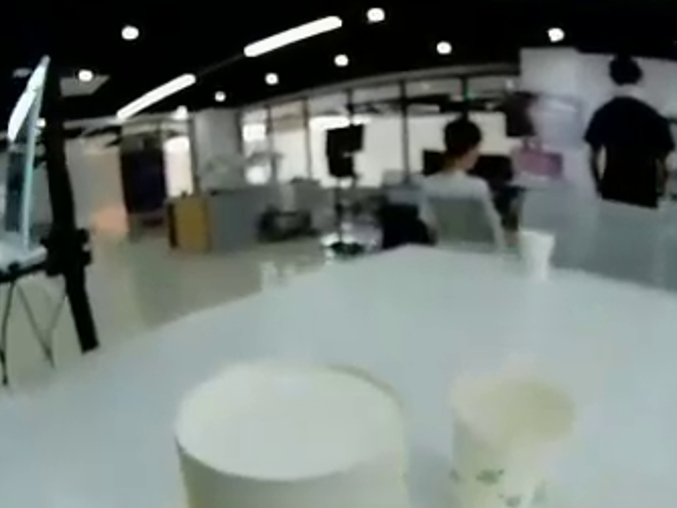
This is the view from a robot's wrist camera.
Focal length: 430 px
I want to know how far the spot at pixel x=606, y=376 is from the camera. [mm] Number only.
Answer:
394
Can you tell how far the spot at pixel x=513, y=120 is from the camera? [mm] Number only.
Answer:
2970
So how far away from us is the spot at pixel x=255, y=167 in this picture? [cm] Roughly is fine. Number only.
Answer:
657
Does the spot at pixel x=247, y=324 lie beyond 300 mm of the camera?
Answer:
yes
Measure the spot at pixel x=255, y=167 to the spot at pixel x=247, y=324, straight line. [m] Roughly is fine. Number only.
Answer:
6.28
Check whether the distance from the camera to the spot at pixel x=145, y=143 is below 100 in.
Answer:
no
